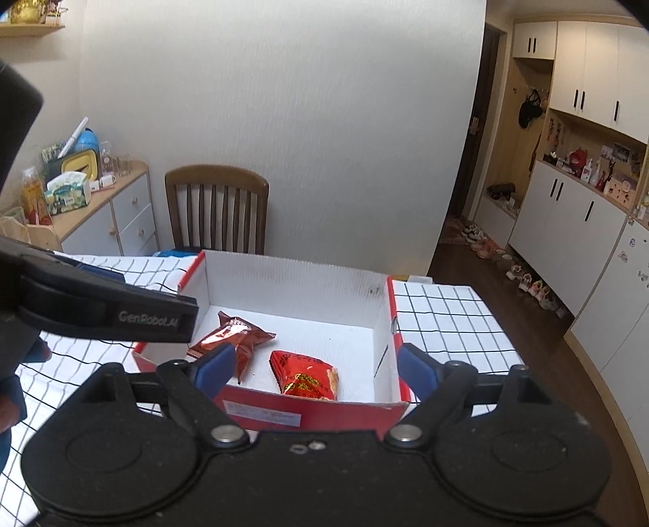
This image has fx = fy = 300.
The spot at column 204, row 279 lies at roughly 0.424 m from the camera.
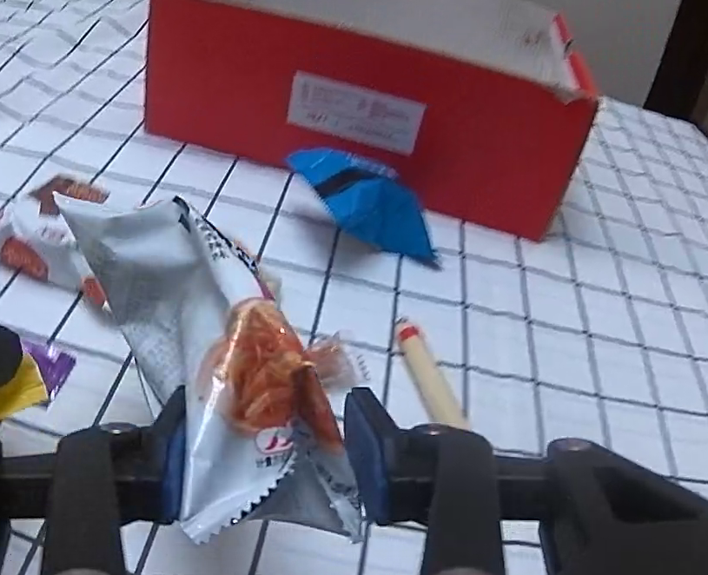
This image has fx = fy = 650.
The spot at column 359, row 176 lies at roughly 0.330 m from the camera.
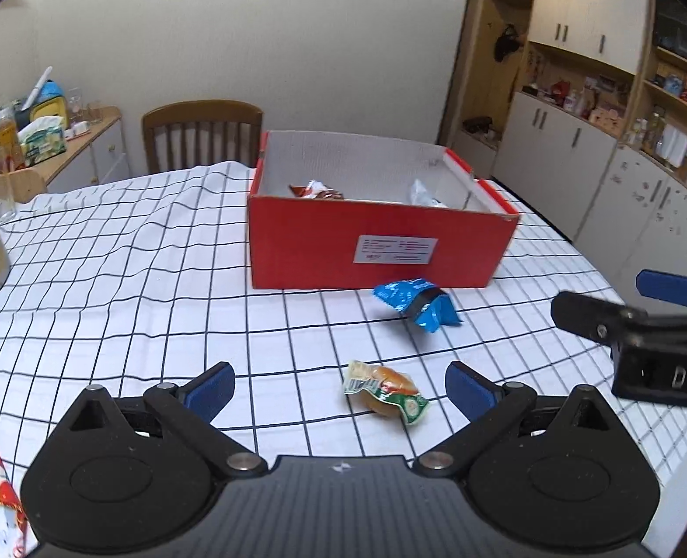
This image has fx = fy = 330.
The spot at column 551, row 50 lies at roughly 1.584 m from the camera.
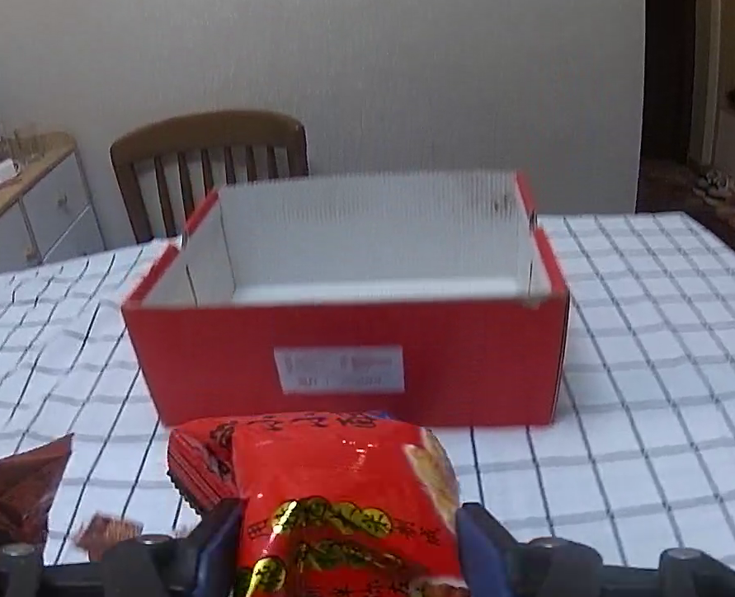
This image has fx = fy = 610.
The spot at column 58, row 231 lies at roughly 1.101 m from the camera.
